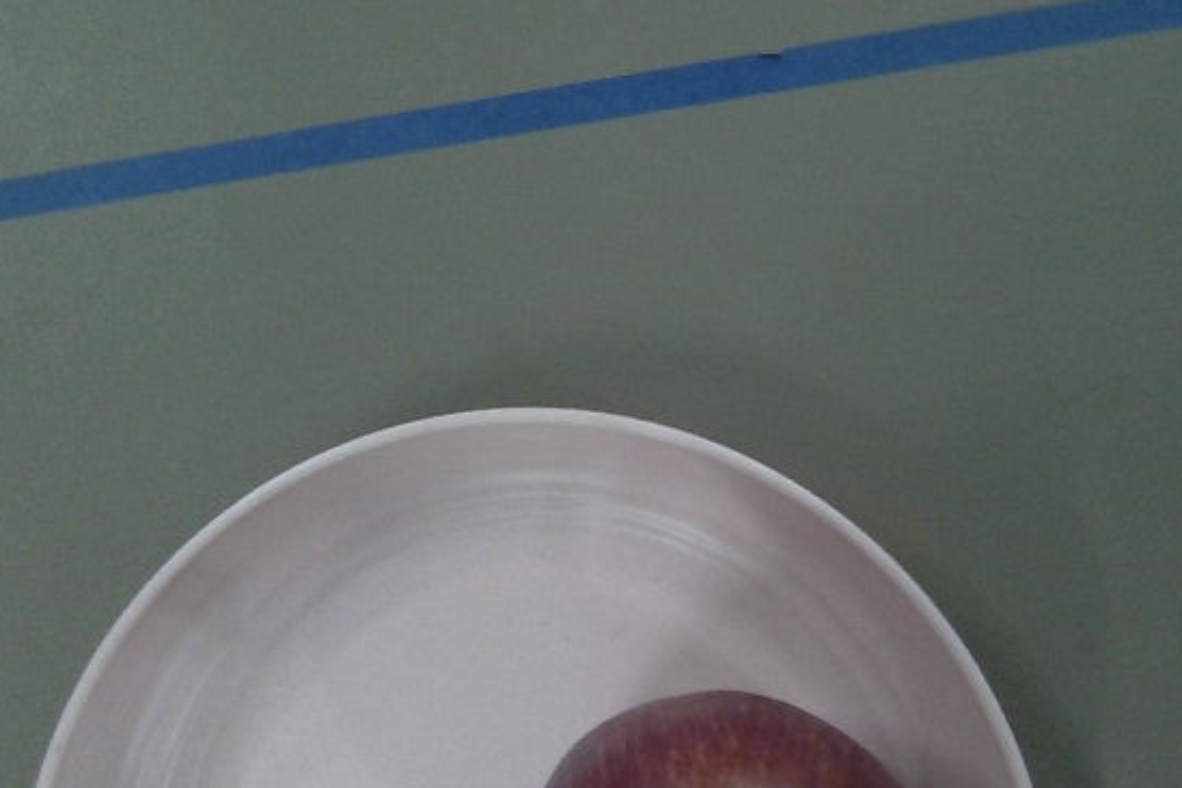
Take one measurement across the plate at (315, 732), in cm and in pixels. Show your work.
Actual size ≈ 18.0 cm
Opposite edges: (78, 685), (984, 685)
Size in pixels = 984 - 78 = 906 px
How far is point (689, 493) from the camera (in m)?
0.21
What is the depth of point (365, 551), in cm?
21.8
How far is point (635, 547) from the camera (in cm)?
21.7
